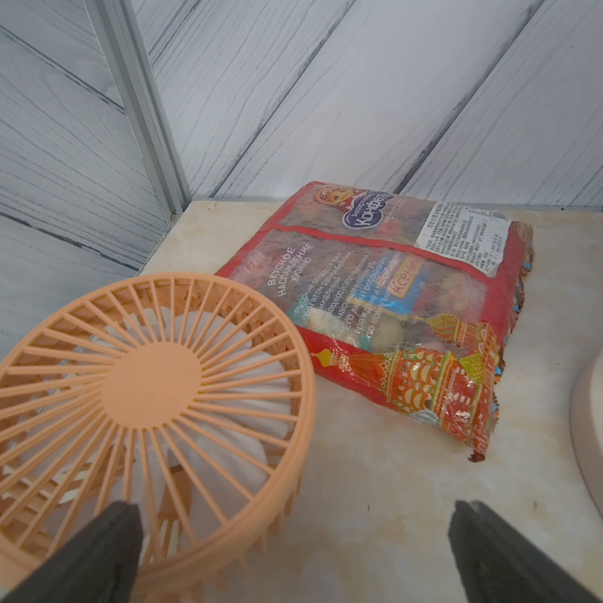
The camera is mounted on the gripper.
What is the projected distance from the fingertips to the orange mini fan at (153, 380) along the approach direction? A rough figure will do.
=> 2 inches
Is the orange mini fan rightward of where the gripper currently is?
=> No
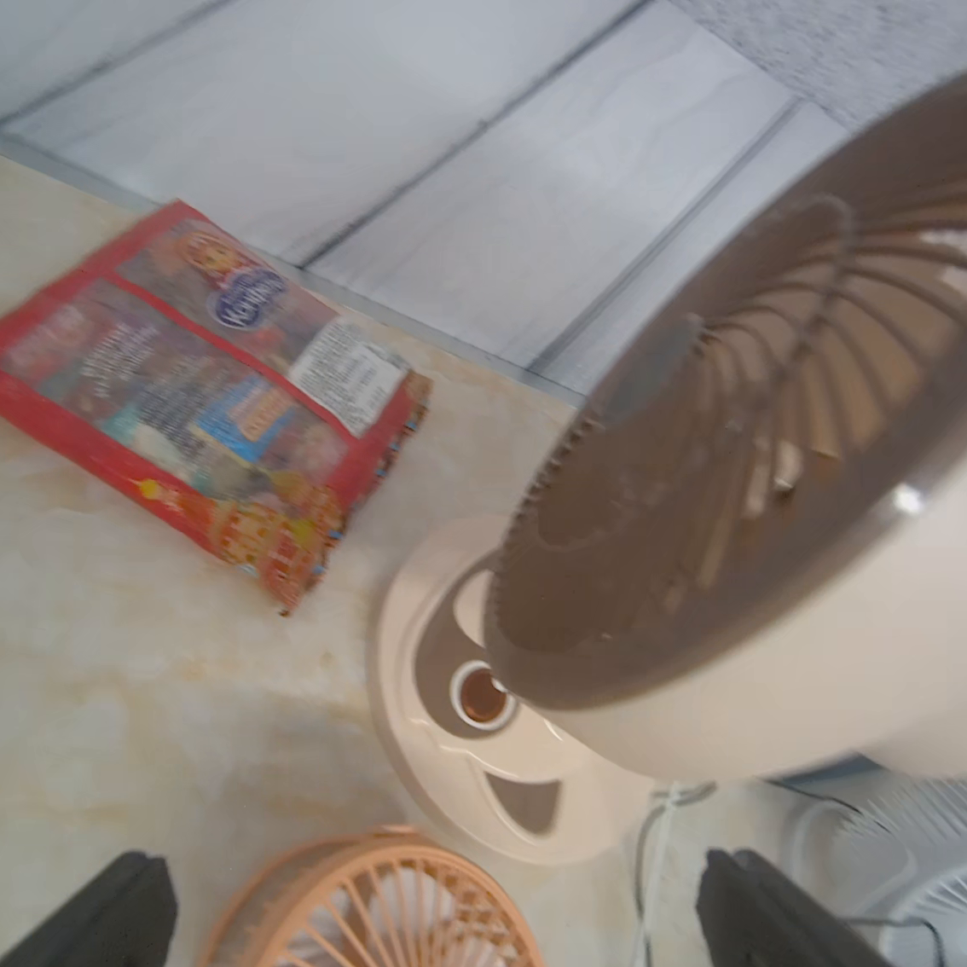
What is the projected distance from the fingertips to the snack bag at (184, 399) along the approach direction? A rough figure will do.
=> 10 inches
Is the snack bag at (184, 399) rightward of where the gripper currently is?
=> No
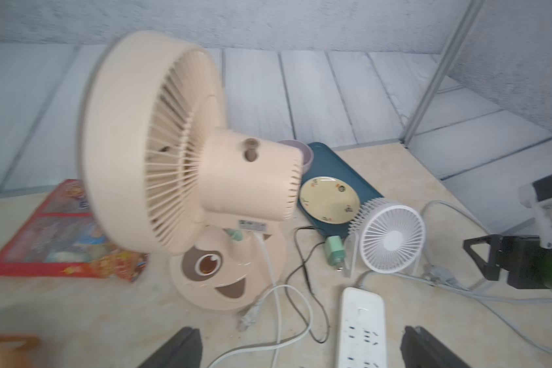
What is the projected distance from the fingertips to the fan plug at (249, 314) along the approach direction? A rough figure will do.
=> 7 inches
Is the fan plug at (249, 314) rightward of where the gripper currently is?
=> No
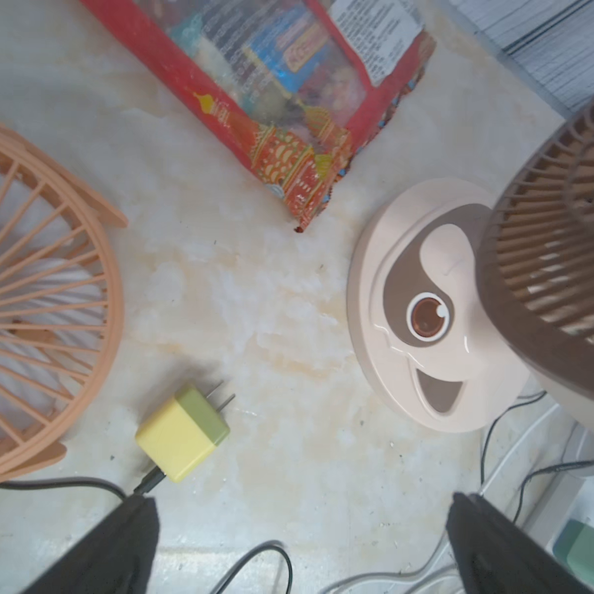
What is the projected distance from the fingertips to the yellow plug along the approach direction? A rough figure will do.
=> 3 inches
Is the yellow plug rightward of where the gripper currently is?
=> No
